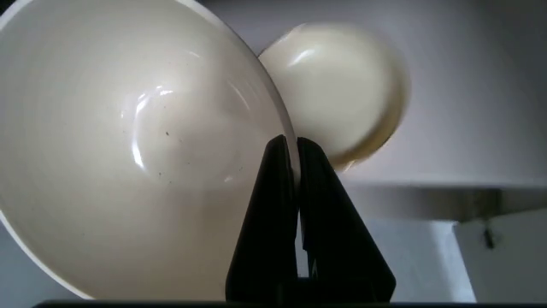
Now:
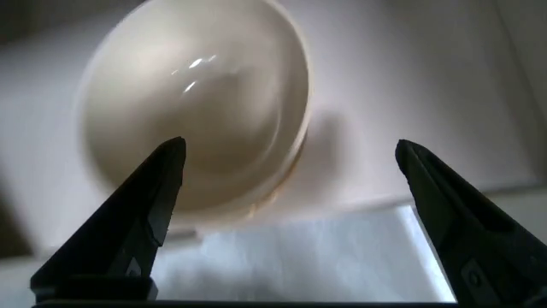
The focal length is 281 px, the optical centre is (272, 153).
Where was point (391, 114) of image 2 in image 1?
[465, 112]
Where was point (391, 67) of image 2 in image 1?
[472, 72]
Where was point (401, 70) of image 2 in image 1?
[480, 76]
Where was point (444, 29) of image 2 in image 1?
[529, 44]
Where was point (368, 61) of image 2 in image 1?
[450, 64]
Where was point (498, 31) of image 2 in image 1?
out of view
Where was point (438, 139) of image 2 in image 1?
[509, 141]
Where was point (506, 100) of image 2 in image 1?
out of view
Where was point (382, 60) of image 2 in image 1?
[463, 65]
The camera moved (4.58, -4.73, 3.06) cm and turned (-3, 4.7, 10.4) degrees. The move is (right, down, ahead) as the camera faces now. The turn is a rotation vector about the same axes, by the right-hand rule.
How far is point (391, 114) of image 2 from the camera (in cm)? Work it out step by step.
Match in image 1: (465, 112)
Lens distortion: small
Corrected for the turn = (465, 112) rotated by (3, -4.7, -10.4) degrees = (424, 68)
Disparity in y = 68 - 114 = -46 px
Pixels from centre = 68 - 153 = -85 px
Depth = (focal length * move down - pixels from centre * move ahead) / disparity = (281 * (-4.73) - (-85) * 3.06) / (-46) = (-1329.13 - (-260.1)) / (-46) = -1069.03 / (-46) = 23.2 cm
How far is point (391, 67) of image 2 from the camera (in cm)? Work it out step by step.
Match in image 1: (472, 72)
Lens distortion: small
Corrected for the turn = (472, 72) rotated by (3, -4.7, -10.4) degrees = (424, 29)
Disparity in y = 29 - 67 = -38 px
Pixels from centre = 29 - 153 = -124 px
Depth = (focal length * move down - pixels from centre * move ahead) / disparity = (281 * (-4.73) - (-124) * 3.06) / (-38) = (-1329.13 - (-379.44)) / (-38) = -949.69 / (-38) = 25.0 cm
